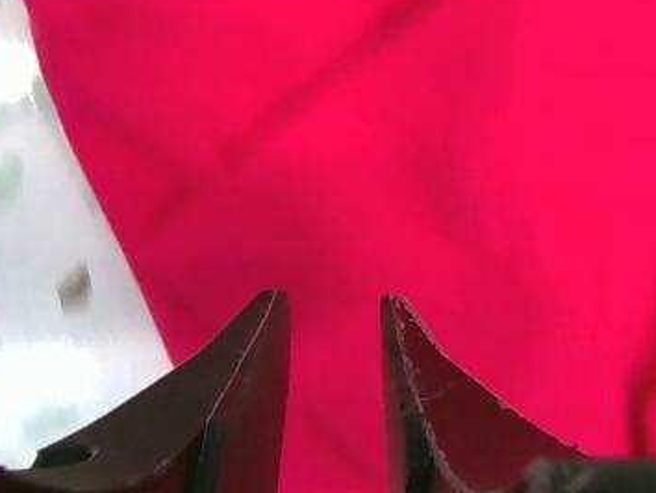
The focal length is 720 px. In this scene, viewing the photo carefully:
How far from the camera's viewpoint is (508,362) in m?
0.212

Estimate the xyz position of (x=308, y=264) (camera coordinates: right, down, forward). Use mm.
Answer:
(-5, 4, 195)

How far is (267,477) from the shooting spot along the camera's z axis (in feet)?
0.400

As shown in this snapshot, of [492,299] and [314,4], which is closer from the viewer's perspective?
[314,4]

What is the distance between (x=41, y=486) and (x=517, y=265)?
0.585ft

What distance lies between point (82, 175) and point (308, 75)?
0.205ft

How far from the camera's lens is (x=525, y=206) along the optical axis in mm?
204

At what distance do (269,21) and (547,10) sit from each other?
3.08 inches

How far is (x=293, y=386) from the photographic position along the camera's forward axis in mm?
200

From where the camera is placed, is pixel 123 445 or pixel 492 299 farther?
pixel 492 299

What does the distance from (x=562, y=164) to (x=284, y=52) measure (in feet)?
0.281

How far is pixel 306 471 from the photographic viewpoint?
0.671 ft

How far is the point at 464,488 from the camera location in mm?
41

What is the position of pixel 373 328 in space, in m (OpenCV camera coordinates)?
(0.013, 0.022, 0.202)

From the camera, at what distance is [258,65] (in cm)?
18.3

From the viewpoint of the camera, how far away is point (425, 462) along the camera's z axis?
0.072 m

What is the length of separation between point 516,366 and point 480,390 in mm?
125

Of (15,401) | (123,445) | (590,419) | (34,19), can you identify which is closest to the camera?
(123,445)

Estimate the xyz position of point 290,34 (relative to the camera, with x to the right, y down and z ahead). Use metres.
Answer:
(-0.010, -0.055, 0.183)

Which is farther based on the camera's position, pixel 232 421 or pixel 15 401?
pixel 15 401

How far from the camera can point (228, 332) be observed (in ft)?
0.394

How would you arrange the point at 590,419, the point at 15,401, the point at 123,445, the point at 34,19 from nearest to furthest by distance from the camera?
the point at 123,445
the point at 34,19
the point at 15,401
the point at 590,419
